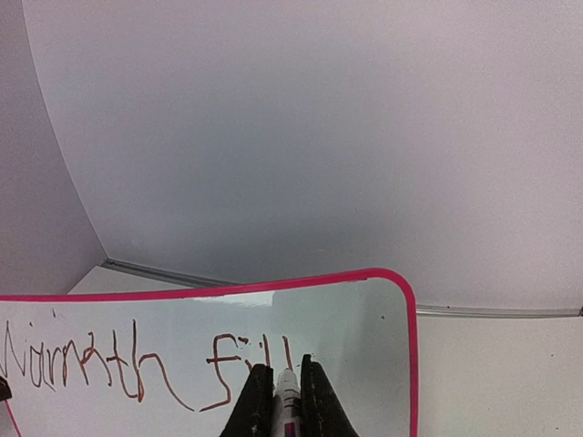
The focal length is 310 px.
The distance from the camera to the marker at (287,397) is 7.8 centimetres.
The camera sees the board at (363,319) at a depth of 18.4 centimetres.
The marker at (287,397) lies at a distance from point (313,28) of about 38.8 centimetres.
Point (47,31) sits 45.2 centimetres from the camera.
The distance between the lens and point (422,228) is 43.7 centimetres.
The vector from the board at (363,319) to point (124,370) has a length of 18.2 centimetres.
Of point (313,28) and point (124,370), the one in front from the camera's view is point (124,370).
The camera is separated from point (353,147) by 40.9 centimetres.
